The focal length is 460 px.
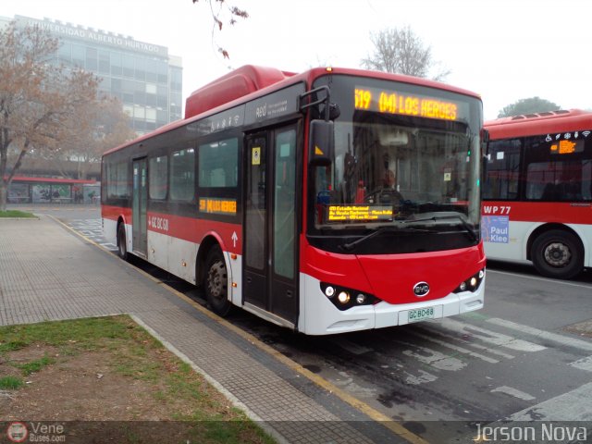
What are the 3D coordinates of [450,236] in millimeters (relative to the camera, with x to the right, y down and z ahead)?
(1776, 165, 5348)

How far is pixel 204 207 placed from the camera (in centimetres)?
733

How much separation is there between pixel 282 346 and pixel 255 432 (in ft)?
7.48

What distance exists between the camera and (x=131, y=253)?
12.2m

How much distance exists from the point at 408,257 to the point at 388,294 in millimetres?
458

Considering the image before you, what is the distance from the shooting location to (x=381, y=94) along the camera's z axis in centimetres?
498

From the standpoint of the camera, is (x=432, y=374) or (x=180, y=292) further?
(x=180, y=292)

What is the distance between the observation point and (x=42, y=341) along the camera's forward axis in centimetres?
522

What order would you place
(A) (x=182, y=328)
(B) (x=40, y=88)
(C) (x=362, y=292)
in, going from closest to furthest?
(C) (x=362, y=292), (A) (x=182, y=328), (B) (x=40, y=88)

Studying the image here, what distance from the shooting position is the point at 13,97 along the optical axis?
26.3 metres

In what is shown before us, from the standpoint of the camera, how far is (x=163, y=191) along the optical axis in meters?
9.29

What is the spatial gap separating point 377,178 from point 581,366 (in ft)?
10.00

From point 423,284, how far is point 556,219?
6542mm

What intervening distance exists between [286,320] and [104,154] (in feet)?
37.8

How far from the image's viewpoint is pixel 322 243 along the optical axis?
473cm

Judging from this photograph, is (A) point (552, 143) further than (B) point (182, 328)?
Yes

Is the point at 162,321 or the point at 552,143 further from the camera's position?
the point at 552,143

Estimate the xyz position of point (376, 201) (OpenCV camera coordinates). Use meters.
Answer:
(0.84, -0.22, 4.89)

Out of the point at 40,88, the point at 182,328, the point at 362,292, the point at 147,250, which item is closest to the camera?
the point at 362,292

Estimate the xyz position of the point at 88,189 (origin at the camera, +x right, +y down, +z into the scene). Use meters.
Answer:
(-23.87, -3.77, 53.28)

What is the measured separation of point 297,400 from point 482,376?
2.04m

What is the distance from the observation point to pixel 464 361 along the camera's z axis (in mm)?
5266

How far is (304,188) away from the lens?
4.79 meters
